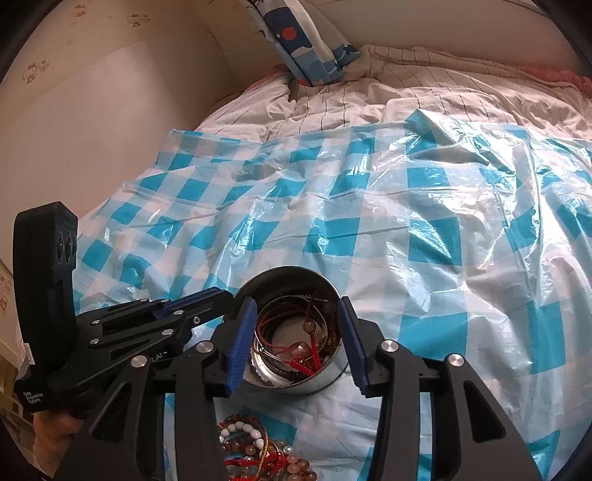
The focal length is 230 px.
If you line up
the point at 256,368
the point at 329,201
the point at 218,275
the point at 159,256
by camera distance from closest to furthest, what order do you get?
the point at 256,368
the point at 218,275
the point at 329,201
the point at 159,256

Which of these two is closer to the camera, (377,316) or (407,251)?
(377,316)

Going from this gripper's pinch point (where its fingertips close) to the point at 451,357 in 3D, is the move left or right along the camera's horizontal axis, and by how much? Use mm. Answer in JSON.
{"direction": "right", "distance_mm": 58}

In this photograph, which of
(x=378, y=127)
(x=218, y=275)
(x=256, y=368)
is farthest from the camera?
(x=378, y=127)

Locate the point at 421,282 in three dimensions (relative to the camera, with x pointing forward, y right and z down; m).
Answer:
(0.177, 0.109, 0.030)

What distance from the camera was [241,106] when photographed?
586 mm

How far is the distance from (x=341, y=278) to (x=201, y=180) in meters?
0.388

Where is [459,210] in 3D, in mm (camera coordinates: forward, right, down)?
(200, 177, -41)

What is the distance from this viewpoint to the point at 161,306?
148mm

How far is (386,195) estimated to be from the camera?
0.262 metres

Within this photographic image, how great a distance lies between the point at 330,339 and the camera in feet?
0.521

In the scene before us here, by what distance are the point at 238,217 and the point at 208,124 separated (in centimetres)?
41.0

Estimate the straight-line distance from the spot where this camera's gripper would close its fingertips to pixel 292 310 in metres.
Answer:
0.069

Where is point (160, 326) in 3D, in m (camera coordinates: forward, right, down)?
(0.111, -0.081, 0.046)

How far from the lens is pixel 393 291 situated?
18.3cm

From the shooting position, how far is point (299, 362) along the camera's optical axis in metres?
0.156

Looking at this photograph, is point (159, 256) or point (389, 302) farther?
point (159, 256)

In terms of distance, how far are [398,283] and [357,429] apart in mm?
126

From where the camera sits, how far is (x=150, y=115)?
24.61 inches

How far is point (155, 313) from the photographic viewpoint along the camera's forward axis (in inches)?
5.50

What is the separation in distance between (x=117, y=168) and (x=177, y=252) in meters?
0.550

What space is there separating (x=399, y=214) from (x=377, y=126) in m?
0.264

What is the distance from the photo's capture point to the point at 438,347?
0.431 ft

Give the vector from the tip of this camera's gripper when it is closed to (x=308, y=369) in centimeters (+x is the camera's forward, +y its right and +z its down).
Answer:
(1.7, 0.7, 5.1)

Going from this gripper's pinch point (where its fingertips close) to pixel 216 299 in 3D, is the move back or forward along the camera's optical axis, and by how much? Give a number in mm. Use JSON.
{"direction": "forward", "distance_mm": 31}

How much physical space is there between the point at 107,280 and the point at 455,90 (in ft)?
2.818
